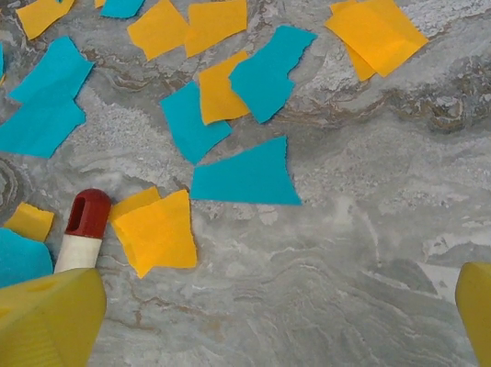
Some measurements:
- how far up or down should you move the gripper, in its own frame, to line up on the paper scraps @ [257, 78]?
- 0.3 inches up
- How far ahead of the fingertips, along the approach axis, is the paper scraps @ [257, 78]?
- 7.1 inches
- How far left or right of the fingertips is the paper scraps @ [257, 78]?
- 0.5 inches to the left
